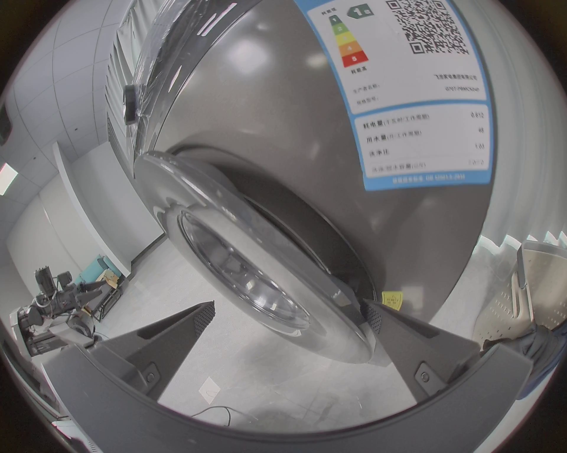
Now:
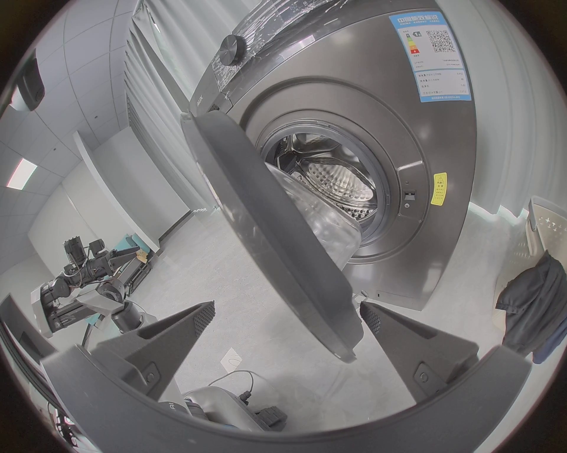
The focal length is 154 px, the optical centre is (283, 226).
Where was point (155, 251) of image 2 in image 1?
[126, 276]
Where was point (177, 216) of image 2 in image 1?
[149, 239]
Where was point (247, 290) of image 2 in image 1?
[209, 332]
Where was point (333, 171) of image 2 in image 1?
hidden
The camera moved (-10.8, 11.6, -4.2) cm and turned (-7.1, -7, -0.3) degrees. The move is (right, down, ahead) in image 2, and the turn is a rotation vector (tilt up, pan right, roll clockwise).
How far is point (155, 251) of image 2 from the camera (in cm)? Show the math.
Match in image 1: (126, 276)
Lens distortion: too large to triangulate
Estimated depth: about 206.0 cm
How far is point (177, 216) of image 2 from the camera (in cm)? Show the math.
Match in image 1: (149, 239)
Lens distortion: too large to triangulate
Estimated depth: about 290.1 cm
